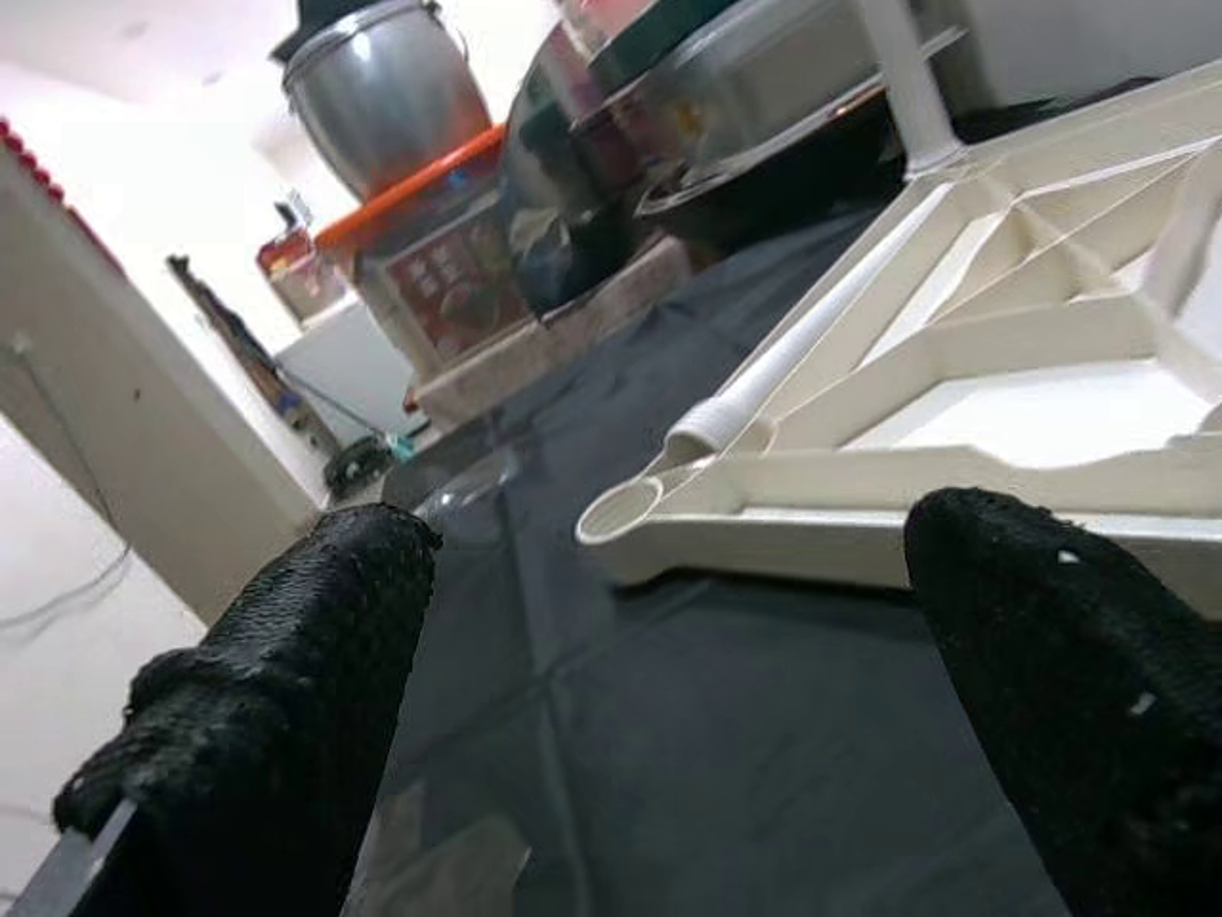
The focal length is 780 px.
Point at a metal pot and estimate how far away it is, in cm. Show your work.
Pixel: (384, 94)
Endpoints: (310, 134), (458, 49)
Span in the image = sqrt((458 - 310)^2 + (134 - 49)^2) = 171 px
Physical span: about 26.6 cm
Depth = focal length * physical span / span in the image = 780 * 26.6 / 171 = 121.3 cm
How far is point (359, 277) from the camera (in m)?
1.219
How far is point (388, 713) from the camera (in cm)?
8.6
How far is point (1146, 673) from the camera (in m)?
0.062
